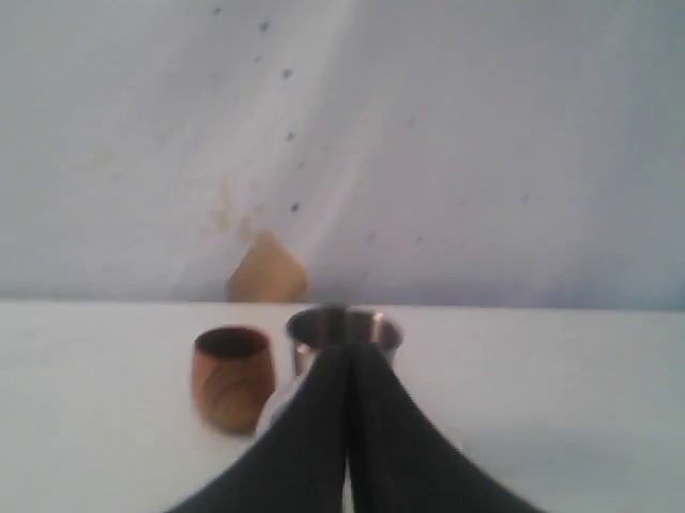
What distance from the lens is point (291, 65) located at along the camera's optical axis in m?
0.669

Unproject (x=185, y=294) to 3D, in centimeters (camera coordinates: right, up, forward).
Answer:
(-21.5, -8.6, 73.1)

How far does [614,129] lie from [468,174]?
225 millimetres

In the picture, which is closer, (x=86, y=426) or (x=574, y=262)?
(x=86, y=426)

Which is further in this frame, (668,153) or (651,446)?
(668,153)

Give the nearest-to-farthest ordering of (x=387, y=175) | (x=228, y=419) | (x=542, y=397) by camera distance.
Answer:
(x=228, y=419) < (x=542, y=397) < (x=387, y=175)

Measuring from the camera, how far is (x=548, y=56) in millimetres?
721

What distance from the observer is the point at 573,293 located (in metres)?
0.832

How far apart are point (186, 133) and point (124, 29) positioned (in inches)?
5.32

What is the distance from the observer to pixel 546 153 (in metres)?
0.759

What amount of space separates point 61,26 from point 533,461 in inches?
26.30

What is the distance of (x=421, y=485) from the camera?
0.215 feet

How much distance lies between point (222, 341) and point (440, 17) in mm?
491

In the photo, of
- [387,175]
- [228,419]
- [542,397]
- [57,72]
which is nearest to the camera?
[228,419]

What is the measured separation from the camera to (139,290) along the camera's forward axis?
2.362 feet

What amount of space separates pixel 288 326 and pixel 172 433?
14.8cm

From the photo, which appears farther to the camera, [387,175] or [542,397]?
[387,175]

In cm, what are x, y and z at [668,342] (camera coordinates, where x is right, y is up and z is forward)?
(42.9, -14.5, 69.9)

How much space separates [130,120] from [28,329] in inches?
10.65

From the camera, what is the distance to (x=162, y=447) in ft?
1.397

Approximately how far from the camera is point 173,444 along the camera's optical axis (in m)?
0.431

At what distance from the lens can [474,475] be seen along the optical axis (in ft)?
0.227

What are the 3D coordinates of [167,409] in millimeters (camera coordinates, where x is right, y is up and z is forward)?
(-156, -159, 475)
